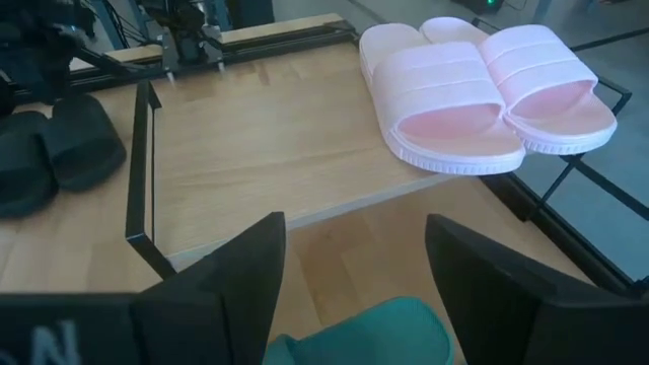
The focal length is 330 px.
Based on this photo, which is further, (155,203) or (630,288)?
(630,288)

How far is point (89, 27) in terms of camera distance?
18.38 inches

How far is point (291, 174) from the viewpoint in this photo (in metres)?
0.28

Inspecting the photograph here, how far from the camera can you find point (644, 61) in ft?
7.99

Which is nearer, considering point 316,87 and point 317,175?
point 317,175

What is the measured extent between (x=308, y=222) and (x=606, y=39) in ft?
11.94

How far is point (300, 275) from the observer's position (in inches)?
14.54

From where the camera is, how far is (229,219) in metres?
0.25

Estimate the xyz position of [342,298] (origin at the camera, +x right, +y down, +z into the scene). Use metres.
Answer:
(0.021, 0.126, 0.348)

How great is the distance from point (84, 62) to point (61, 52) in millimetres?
296

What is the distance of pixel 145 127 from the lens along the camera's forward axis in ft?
0.92

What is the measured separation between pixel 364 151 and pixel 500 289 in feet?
0.77

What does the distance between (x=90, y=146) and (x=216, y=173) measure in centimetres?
32.5

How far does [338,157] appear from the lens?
0.960ft

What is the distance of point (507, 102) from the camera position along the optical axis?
0.28 m

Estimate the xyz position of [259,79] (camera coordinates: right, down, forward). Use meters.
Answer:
(-0.132, -0.211, 0.689)
